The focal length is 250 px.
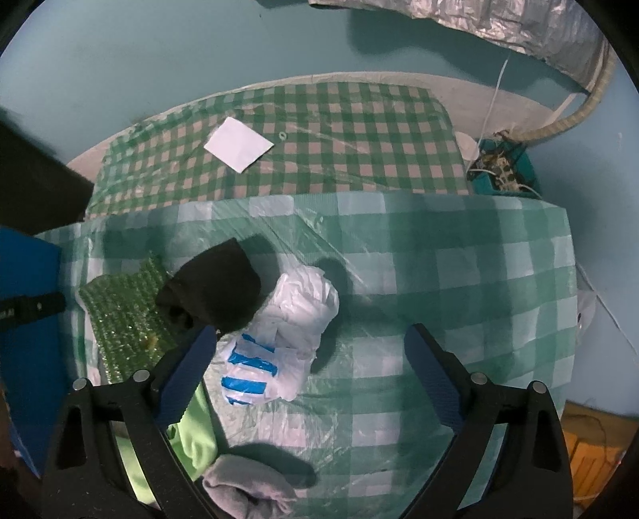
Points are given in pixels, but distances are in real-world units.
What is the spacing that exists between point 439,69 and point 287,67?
44.3cm

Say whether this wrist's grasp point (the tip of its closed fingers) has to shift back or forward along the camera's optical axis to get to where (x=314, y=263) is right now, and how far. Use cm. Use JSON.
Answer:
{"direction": "forward", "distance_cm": 4.2}

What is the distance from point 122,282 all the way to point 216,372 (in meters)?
0.104

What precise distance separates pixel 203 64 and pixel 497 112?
1.005m

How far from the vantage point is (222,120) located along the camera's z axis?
1.944 ft

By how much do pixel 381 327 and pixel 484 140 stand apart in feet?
3.467

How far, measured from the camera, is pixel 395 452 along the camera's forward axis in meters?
0.136

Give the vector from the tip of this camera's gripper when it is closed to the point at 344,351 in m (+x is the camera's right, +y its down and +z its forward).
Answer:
(0.023, 0.027, 0.029)

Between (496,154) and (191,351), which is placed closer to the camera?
(191,351)

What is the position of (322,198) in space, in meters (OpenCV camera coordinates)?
(0.010, -0.045, 0.180)

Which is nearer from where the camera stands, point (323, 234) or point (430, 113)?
point (323, 234)

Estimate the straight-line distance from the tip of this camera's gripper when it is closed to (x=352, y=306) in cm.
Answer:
4.4

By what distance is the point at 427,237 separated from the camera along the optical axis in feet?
0.548

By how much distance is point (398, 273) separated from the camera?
0.541 feet

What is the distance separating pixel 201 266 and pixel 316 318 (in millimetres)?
75

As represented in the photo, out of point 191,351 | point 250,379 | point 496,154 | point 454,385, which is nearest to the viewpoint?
point 454,385

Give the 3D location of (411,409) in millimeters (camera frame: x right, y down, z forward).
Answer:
(74, 110, 143)

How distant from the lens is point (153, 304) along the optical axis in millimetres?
155

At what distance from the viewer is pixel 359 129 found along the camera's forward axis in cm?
56.9

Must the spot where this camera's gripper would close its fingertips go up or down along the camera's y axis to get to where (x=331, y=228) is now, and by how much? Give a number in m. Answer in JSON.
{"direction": "up", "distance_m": 0.058}

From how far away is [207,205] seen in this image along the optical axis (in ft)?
0.617

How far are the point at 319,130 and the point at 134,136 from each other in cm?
63.1

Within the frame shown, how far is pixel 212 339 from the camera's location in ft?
0.333

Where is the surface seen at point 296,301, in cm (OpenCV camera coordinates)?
(-0.7, 2.3, 13.1)

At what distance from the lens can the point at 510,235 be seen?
15.8 centimetres

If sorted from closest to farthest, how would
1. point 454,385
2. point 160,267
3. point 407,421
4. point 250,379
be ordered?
point 454,385, point 250,379, point 407,421, point 160,267

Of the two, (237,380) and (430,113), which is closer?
(237,380)
